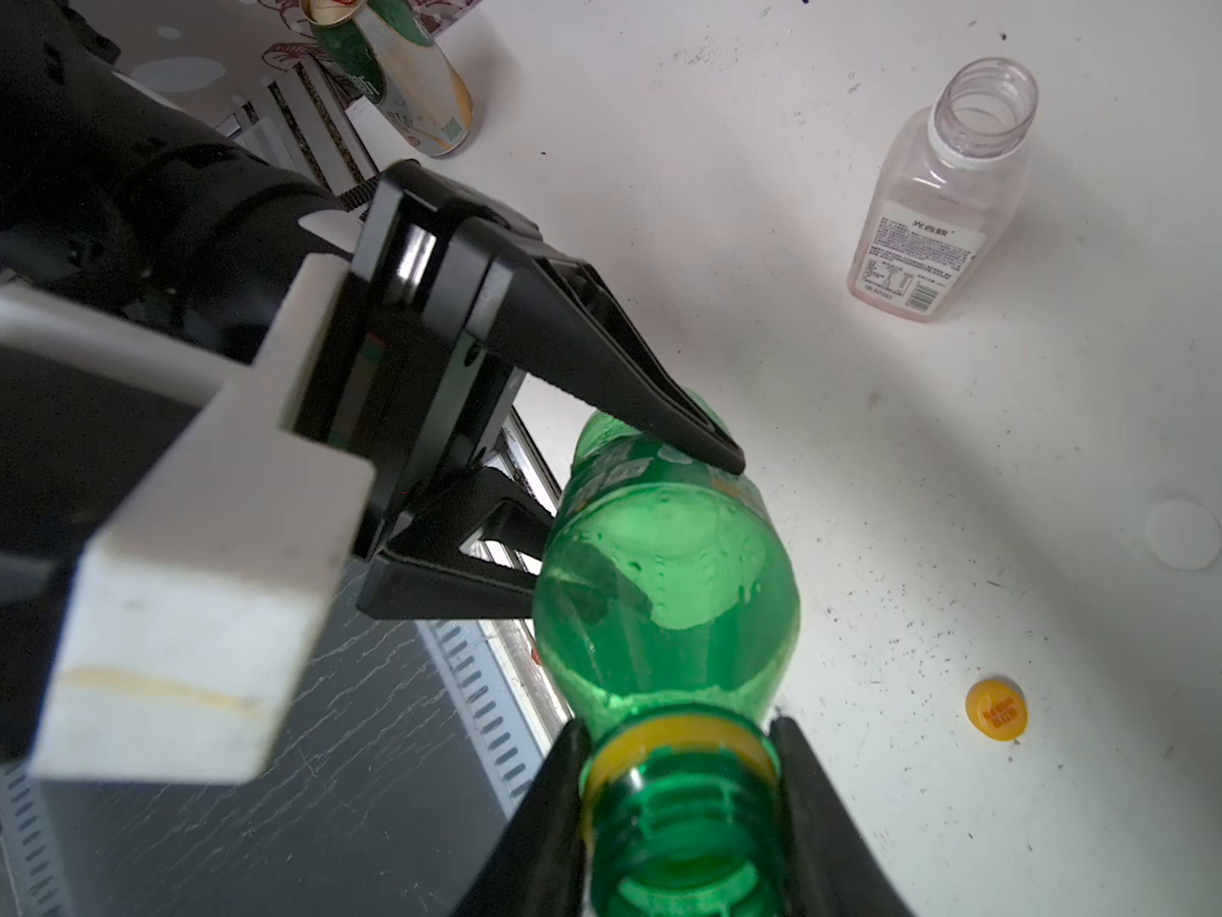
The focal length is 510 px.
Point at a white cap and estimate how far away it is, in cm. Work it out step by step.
Position in the image: (1182, 533)
Edges: (1176, 570), (1191, 498)
Size in the image = sqrt((1191 - 1176)**2 + (570 - 498)**2) = 74 px
Real size ~ 4.2 cm
Distance from the camera = focal length * real size / size in the image = 510 * 4.2 / 74 = 28.9 cm
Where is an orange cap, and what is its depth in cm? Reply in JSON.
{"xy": [995, 709], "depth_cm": 30.2}
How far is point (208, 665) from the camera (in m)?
0.05
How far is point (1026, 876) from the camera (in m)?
0.30
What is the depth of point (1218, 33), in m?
0.35
